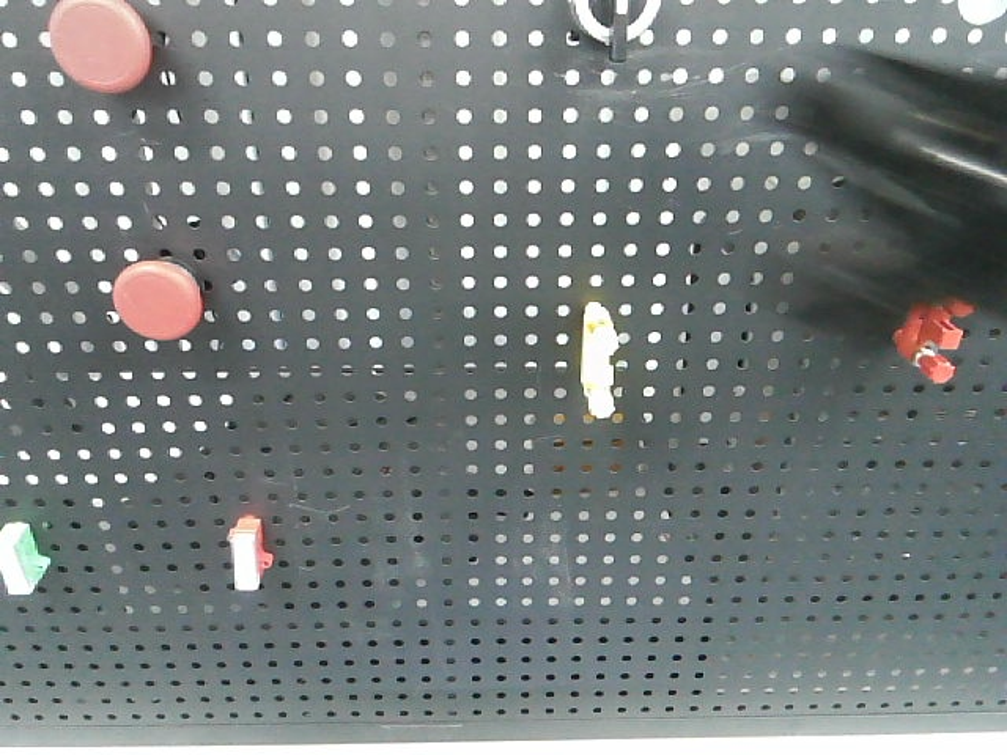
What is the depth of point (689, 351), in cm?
39.9
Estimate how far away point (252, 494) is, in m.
0.432
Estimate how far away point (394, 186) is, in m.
0.358
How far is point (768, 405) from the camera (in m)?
0.417
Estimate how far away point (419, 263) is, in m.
0.375
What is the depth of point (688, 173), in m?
0.361
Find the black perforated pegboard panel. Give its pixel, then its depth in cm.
(370, 368), 39.9 cm
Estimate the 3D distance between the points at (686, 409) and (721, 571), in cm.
11.4
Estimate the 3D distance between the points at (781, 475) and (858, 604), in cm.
11.2
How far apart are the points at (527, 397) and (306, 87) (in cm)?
18.5
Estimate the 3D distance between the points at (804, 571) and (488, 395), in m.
0.223
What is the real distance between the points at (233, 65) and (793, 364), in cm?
30.7
